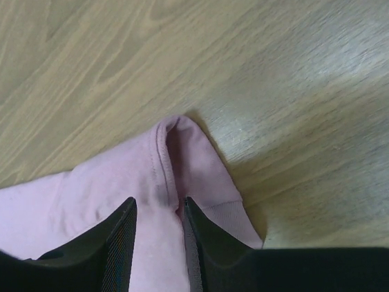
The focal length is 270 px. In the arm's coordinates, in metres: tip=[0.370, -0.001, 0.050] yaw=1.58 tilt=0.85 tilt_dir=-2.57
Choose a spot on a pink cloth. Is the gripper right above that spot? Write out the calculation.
Pink cloth: at (168, 159)
Going straight down, the gripper lands at: (170, 197)
Error right in the image ≈ 0.000 m
Error up in the image ≈ 0.023 m
Image right, in the arm's axes = (cos(yaw), sin(yaw)) = (cos(1.58), sin(1.58)) = (-0.009, 1.000)
Image up, in the arm's axes = (-sin(yaw), cos(yaw)) = (-1.000, -0.009)
Move = error right * image right + error up * image up = 0.000 * (-0.009, 1.000) + 0.023 * (-1.000, -0.009) = (-0.023, 0.000) m
Target = tip + move = (0.370, -0.001) + (-0.023, 0.000) = (0.347, -0.001) m
Length of the move = sqrt((-0.023)^2 + 0.000^2) = 0.023 m
Lined up (within 0.02 m)? 0.023 >= 0.02, so no
